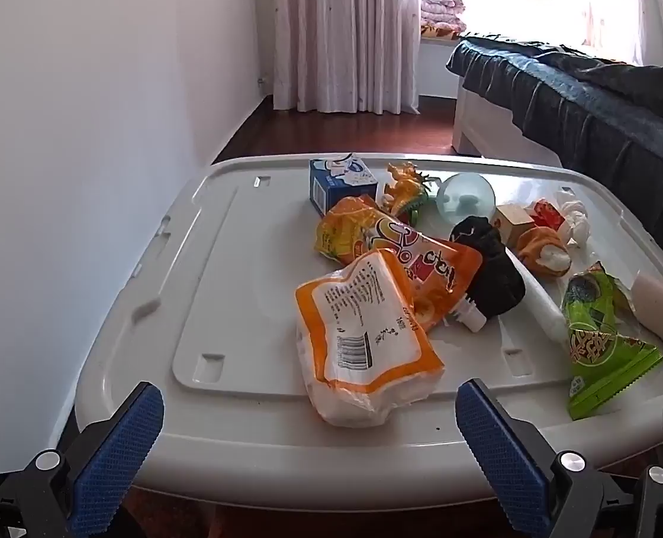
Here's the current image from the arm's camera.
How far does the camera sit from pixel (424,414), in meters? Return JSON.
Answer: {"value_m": 0.214}
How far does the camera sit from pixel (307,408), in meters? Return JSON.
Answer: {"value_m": 0.219}
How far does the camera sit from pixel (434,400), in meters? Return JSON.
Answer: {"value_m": 0.222}
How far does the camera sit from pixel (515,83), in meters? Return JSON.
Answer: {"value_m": 0.779}
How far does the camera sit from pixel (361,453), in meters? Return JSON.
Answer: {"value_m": 0.190}
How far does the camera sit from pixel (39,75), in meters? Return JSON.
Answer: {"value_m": 0.368}
